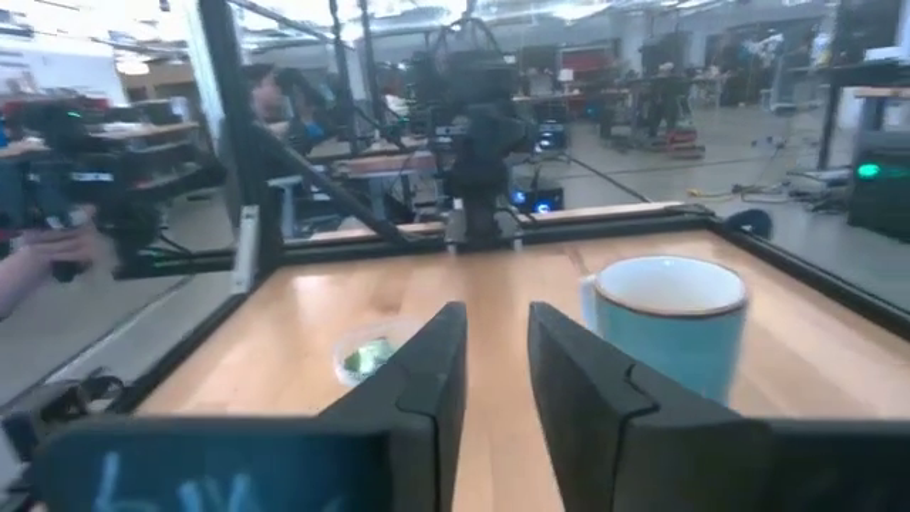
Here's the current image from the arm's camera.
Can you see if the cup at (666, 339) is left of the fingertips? no
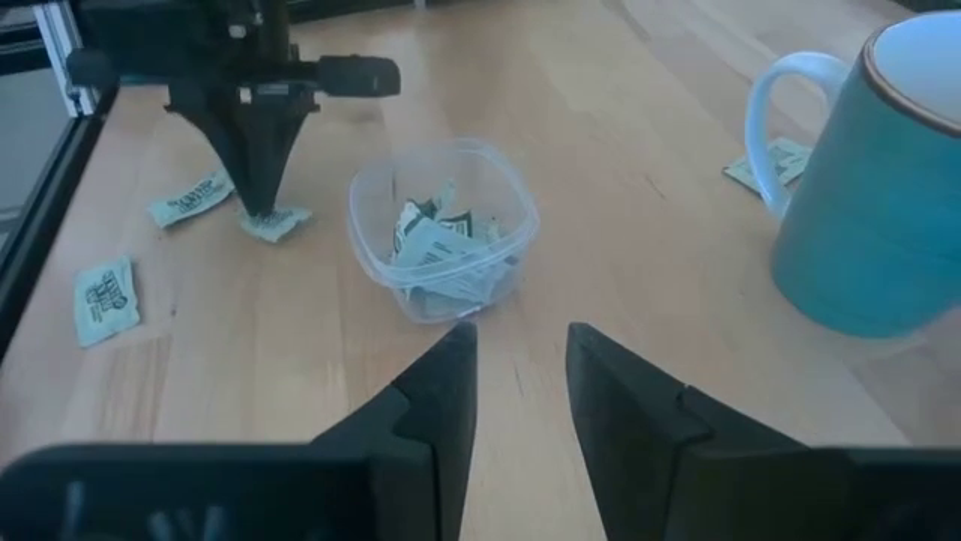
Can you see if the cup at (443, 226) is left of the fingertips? yes
